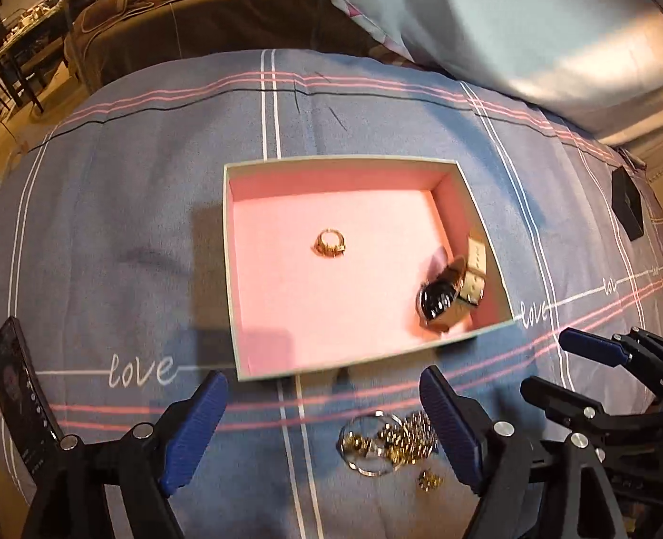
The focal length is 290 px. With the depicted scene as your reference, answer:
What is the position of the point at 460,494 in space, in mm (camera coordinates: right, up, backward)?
(112, -187, -175)

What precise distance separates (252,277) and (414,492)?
0.21 meters

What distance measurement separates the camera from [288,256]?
22.8 centimetres

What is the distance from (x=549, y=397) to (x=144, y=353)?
0.891ft

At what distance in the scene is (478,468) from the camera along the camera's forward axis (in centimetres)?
5.8

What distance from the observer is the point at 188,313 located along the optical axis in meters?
0.20

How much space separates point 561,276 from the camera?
29.0cm

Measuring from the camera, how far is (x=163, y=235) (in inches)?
8.42

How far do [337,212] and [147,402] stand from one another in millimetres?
217

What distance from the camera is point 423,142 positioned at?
11.72 inches

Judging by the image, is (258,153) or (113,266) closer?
(113,266)

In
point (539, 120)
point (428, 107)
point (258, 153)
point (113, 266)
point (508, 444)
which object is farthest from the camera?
point (539, 120)

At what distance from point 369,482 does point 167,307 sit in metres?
0.20

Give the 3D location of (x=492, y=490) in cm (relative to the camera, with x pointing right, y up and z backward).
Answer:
(3.9, -5.1, -4.6)

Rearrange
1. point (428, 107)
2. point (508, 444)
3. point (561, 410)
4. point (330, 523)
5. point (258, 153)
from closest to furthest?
1. point (508, 444)
2. point (561, 410)
3. point (330, 523)
4. point (258, 153)
5. point (428, 107)

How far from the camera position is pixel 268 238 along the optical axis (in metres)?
0.23

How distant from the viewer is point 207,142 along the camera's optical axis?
0.25 metres

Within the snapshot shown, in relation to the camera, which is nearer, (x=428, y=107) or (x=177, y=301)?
(x=177, y=301)

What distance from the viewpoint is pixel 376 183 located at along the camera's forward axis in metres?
0.25

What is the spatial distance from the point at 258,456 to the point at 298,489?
0.127 feet

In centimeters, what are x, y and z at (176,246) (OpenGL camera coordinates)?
(-12.5, 2.0, -21.2)

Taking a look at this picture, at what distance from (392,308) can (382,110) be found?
232 millimetres

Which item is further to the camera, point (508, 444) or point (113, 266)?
point (113, 266)
